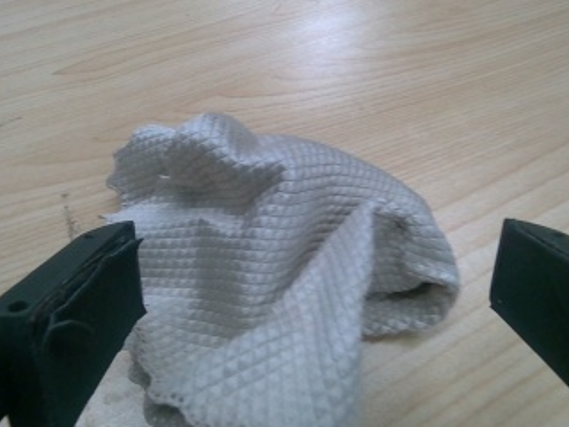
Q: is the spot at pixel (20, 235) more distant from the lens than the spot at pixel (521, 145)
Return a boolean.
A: False
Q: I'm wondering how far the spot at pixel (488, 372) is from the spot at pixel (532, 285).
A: Approximately 0.056 m
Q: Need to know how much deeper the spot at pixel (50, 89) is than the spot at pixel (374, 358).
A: Approximately 0.059 m
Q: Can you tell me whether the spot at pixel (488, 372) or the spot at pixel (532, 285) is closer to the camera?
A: The spot at pixel (532, 285)
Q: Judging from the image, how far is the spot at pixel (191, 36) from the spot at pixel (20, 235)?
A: Approximately 0.134 m
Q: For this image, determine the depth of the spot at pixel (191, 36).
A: Approximately 0.209 m
